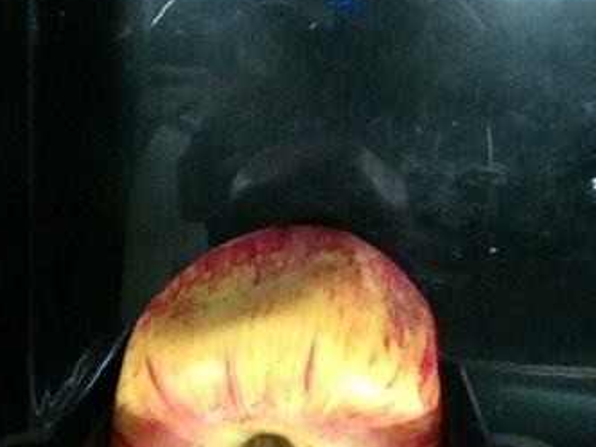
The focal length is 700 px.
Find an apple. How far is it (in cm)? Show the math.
Location: (279, 406)
Edges: (115, 401), (440, 401)
Size in the image = 440 - 115 = 325 px
Real size ~ 6.0 cm
Distance from the camera = focal length * real size / size in the image = 700 * 6.0 / 325 = 12.9 cm
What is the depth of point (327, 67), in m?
0.17
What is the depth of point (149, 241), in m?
0.19
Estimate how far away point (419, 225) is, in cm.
18.2
